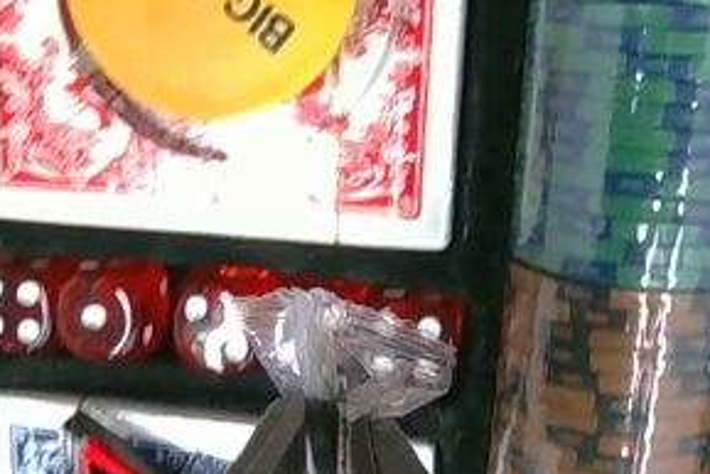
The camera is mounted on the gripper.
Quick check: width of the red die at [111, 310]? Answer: Around 0.8 inches
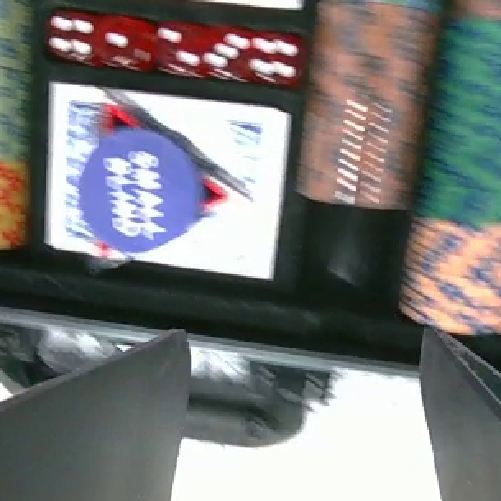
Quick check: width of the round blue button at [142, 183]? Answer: Around 1.7 inches
